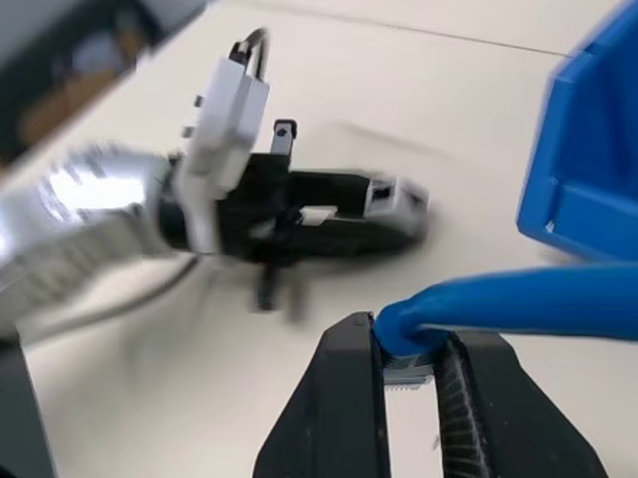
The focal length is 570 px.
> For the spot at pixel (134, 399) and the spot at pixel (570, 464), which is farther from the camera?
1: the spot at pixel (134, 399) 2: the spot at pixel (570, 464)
1: the spot at pixel (134, 399)
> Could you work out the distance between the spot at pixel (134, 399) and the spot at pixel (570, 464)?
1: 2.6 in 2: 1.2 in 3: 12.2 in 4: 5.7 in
3: 12.2 in
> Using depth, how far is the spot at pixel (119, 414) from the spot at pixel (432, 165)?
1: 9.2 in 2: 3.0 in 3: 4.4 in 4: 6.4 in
1: 9.2 in
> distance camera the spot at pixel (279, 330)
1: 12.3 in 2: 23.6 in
1: 12.3 in
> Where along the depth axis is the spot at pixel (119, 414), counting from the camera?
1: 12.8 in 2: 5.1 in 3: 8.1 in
1: 12.8 in
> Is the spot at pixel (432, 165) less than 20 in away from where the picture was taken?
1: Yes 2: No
1: Yes
